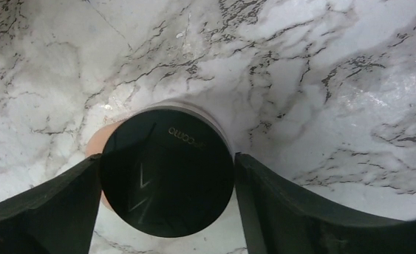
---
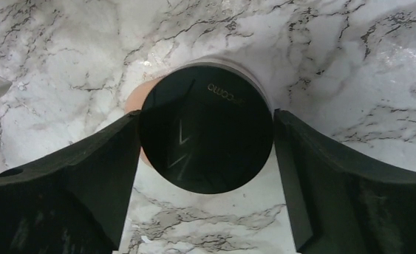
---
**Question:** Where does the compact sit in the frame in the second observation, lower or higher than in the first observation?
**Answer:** higher

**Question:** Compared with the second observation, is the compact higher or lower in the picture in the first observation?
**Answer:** lower

